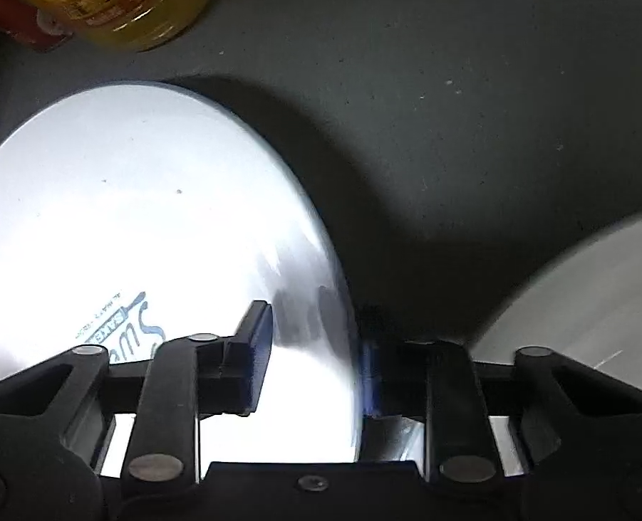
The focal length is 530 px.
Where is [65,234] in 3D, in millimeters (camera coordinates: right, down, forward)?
(-104, -8, 197)

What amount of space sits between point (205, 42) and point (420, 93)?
0.095 metres

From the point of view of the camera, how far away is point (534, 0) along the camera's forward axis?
6.23 inches

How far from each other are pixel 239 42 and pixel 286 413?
14.2cm

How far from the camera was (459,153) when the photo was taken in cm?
16.4

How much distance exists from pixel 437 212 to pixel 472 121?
0.032 metres

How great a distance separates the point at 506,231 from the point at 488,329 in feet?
0.149

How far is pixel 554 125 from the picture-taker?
0.504 ft

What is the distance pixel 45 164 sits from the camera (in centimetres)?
18.6

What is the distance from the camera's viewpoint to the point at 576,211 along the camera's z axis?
14.9cm

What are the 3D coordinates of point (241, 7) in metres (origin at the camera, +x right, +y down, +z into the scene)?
(-0.033, -0.104, 0.198)

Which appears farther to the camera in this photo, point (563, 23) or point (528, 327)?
point (563, 23)

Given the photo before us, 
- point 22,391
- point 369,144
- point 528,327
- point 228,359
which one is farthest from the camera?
point 369,144

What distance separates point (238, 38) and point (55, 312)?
0.450 ft

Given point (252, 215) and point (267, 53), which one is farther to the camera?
point (267, 53)

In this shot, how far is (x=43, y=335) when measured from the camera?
7.97 inches

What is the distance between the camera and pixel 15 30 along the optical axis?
213 millimetres

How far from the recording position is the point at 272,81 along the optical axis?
18.9 centimetres

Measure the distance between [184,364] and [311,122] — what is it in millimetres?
117

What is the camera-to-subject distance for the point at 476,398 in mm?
78

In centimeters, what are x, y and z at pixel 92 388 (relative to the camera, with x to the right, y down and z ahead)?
(-3.7, 2.2, 7.9)

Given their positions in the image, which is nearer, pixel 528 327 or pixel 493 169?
pixel 528 327

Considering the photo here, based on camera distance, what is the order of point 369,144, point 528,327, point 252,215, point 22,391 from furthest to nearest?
point 369,144
point 252,215
point 528,327
point 22,391
